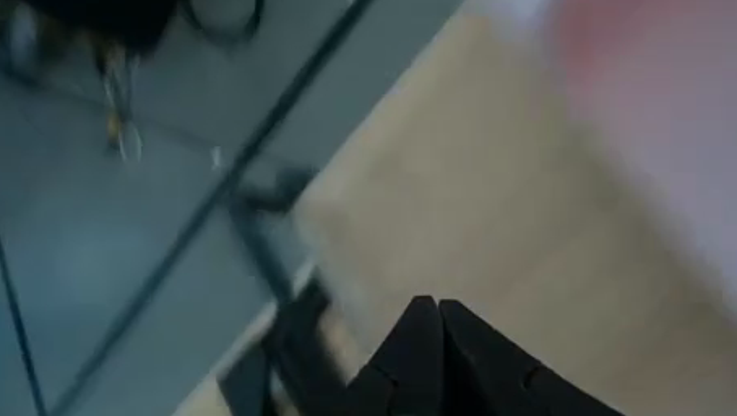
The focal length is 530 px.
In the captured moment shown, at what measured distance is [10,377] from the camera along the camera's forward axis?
2.454m

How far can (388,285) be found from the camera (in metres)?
0.364

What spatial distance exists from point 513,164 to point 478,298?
0.284 ft

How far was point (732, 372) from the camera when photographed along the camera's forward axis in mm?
243

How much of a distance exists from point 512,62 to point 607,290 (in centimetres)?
15.4

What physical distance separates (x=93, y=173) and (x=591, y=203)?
243.3 centimetres

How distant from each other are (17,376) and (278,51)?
77.18 inches

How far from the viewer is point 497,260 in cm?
32.4

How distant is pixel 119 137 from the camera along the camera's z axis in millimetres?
2243

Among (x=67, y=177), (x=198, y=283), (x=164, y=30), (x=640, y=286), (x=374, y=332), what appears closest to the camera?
(x=640, y=286)

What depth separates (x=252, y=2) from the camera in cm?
184.8

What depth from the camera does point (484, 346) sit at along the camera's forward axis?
0.080 m

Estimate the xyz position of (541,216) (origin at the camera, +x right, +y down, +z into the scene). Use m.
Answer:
(0.104, 0.005, 0.312)

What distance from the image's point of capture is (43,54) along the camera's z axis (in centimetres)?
274.5

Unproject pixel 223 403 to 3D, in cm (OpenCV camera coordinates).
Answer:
(-12.2, 16.6, 44.0)

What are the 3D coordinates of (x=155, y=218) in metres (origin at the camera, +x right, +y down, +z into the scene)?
(-0.810, 0.042, 2.027)

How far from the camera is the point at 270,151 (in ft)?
5.620

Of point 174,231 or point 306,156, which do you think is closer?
point 306,156

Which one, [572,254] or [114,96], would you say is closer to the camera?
[572,254]

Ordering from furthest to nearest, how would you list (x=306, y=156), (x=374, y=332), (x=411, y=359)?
(x=306, y=156)
(x=374, y=332)
(x=411, y=359)

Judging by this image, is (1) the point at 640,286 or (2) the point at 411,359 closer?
(2) the point at 411,359

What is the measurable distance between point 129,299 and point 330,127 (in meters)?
1.117

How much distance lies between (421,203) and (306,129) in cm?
131.6
